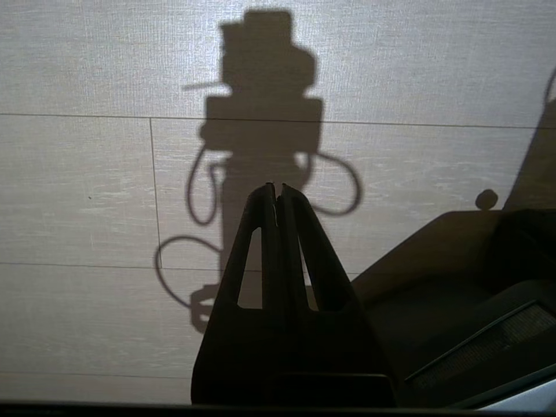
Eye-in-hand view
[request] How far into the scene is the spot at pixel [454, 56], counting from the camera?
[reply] 41.0 cm
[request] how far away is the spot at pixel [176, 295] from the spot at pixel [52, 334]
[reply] 20.5 cm
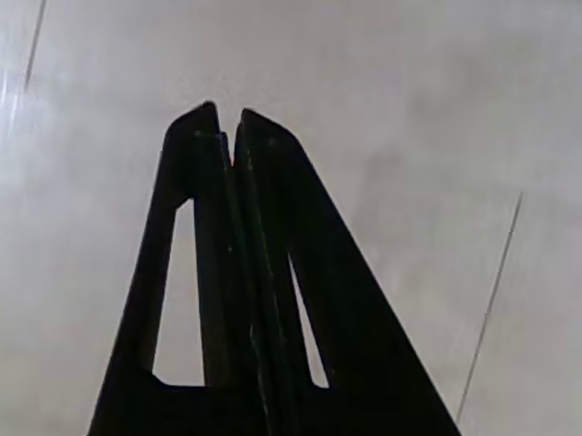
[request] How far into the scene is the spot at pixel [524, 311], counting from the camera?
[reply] 48.3 cm
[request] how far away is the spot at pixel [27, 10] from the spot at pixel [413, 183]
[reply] 23.4 cm
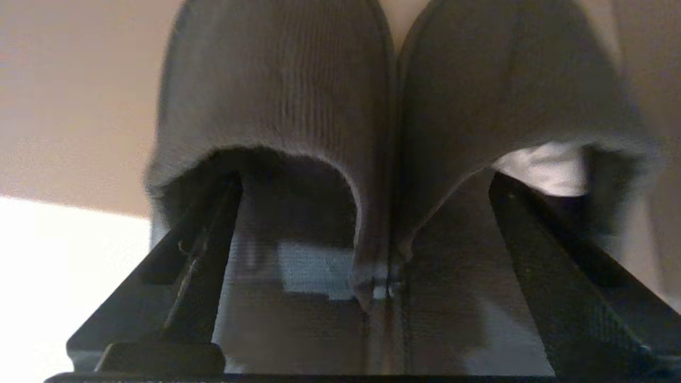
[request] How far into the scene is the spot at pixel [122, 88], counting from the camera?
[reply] 15.2 cm
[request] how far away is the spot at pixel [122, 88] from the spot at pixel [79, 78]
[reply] 2.0 cm
